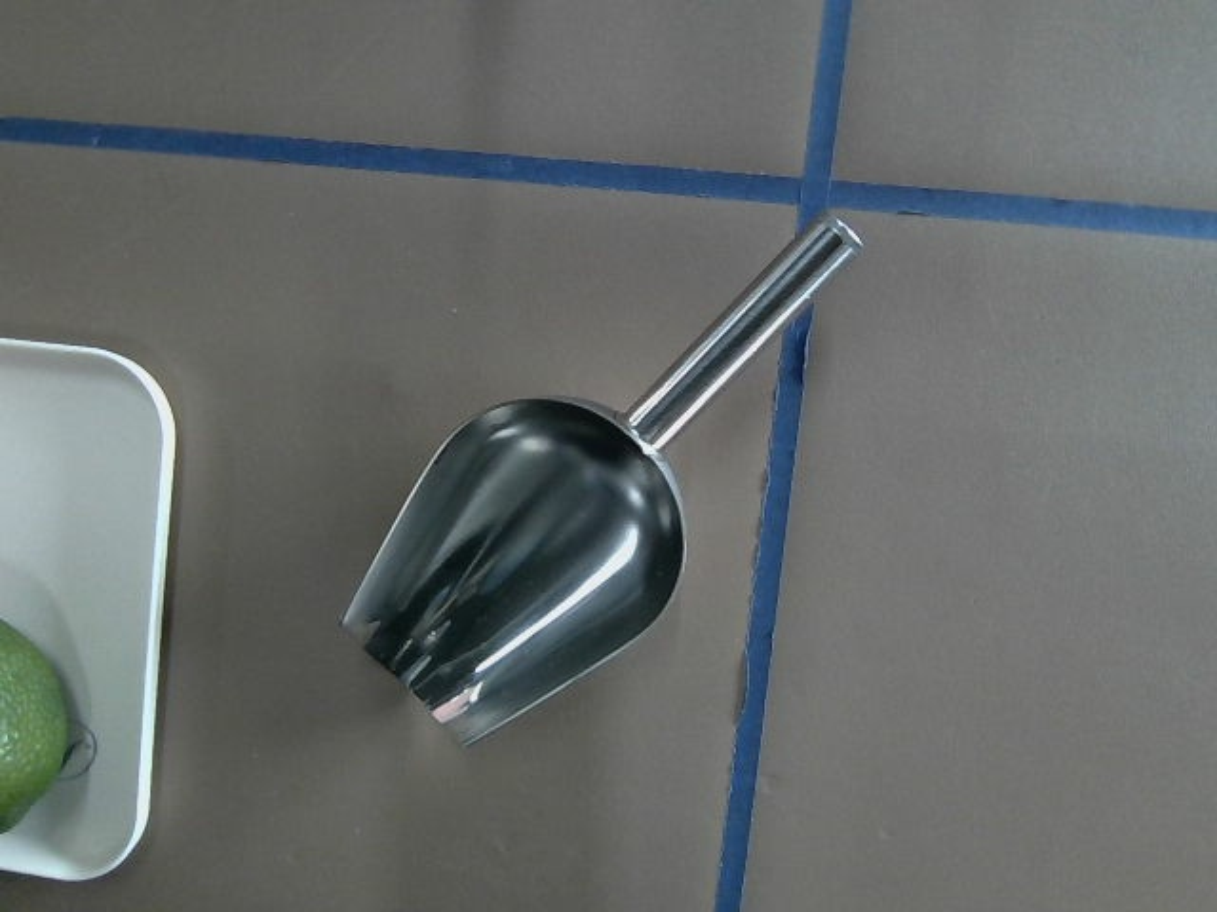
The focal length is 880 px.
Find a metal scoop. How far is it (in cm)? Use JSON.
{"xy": [529, 555], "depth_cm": 31.9}
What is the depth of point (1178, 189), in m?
0.318
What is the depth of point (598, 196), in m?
0.339
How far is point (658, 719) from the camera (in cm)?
35.2
